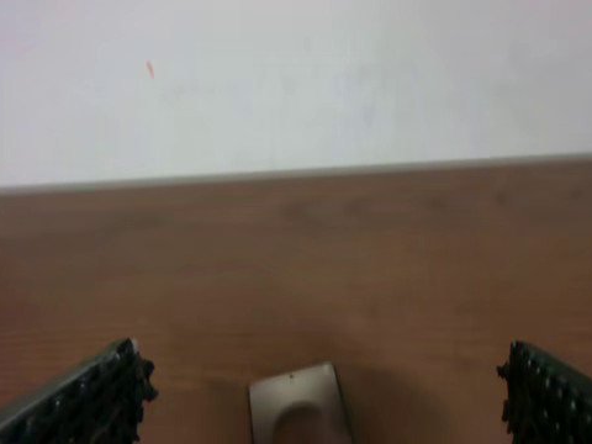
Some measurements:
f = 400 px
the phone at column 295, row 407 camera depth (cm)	32.8
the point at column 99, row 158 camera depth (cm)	62.7
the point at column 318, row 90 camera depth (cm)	55.0
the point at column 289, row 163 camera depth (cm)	62.3
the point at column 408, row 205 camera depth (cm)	52.1
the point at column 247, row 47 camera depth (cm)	51.9
